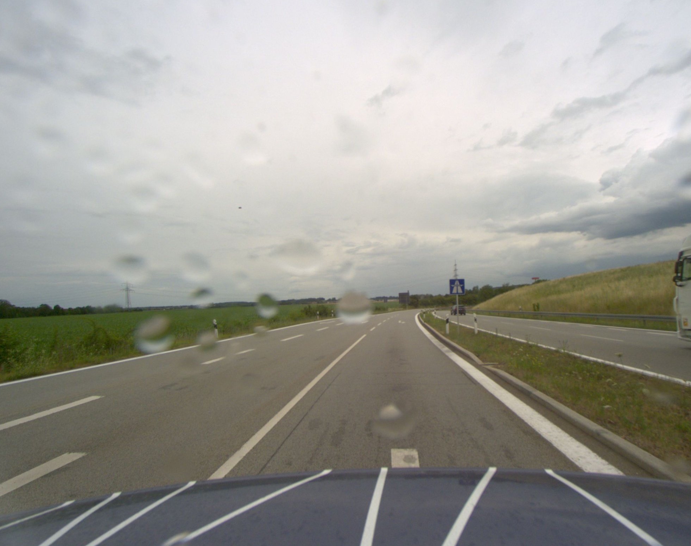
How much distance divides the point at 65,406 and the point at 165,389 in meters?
1.46

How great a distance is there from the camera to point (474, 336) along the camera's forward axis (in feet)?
48.9

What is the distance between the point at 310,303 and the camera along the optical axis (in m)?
43.3

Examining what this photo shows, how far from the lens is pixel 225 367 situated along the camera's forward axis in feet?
30.3

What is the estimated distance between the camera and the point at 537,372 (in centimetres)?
645

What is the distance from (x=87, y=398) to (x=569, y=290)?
50.4 m

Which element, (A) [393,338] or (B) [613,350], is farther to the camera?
(A) [393,338]

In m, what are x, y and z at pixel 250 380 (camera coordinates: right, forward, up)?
(-2.09, 7.38, -2.45)

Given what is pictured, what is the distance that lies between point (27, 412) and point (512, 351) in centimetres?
1152

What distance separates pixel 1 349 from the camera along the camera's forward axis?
1144 centimetres

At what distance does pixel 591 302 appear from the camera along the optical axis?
28.1 m

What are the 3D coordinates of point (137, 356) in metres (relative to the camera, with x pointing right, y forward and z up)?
(-7.48, 12.57, -3.12)

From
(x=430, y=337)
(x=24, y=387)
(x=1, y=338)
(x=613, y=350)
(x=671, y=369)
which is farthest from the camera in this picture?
(x=430, y=337)

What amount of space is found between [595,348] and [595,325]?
13547mm

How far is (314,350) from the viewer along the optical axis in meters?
12.1

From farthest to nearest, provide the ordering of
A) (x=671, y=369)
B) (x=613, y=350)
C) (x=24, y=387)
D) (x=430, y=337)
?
(x=430, y=337)
(x=613, y=350)
(x=24, y=387)
(x=671, y=369)

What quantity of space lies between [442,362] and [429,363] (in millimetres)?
447

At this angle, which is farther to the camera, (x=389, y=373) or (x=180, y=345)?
(x=180, y=345)

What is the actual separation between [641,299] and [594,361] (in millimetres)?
24275

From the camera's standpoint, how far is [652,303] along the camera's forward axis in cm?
2228

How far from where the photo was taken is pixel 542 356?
8141 millimetres

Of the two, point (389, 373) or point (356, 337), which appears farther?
point (356, 337)

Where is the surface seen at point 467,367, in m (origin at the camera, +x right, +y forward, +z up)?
(3.17, 7.69, -2.42)
